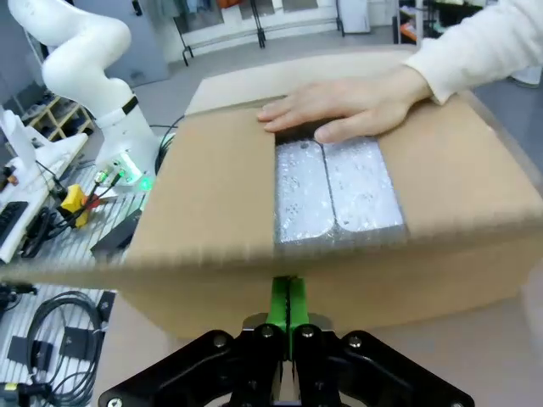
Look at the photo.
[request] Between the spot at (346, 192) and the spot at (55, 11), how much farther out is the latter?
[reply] 5.7 in
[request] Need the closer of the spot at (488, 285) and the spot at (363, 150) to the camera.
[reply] the spot at (488, 285)
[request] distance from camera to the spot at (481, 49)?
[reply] 10.1 in
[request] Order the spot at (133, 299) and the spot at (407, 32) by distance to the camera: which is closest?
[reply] the spot at (133, 299)
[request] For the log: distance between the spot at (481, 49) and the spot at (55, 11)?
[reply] 29.2 in
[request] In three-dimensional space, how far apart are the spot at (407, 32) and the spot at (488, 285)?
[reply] 123.7 in
